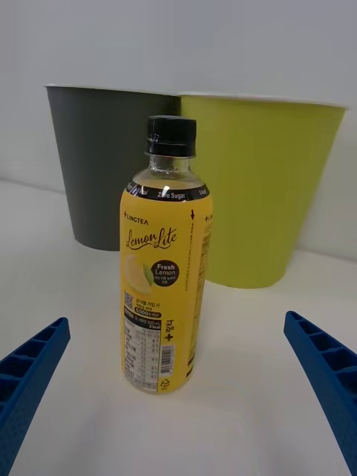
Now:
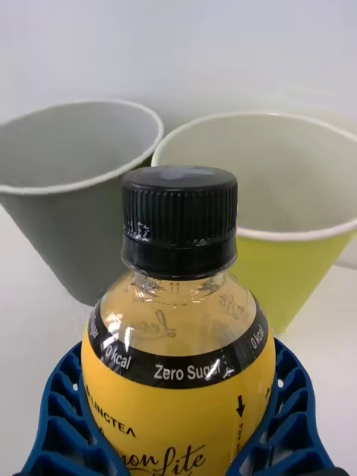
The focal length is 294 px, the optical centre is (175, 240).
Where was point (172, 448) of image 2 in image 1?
moved
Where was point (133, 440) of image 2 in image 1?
moved
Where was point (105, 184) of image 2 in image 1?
[141, 92]
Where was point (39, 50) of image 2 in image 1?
[105, 59]
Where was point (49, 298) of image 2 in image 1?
[55, 240]
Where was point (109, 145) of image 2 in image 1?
hidden
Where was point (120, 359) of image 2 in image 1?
moved
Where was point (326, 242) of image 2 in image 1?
[298, 111]
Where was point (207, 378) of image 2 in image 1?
moved
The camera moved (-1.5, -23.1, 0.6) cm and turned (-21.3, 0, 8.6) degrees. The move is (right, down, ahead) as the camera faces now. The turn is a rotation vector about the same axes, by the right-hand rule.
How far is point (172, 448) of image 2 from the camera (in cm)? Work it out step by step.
Match in image 1: it moved, so can't triangulate
Depth by eye ≈ 8.1 cm
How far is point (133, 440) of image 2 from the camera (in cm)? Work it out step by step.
Match in image 1: it moved, so can't triangulate
Depth by eye ≈ 8.2 cm
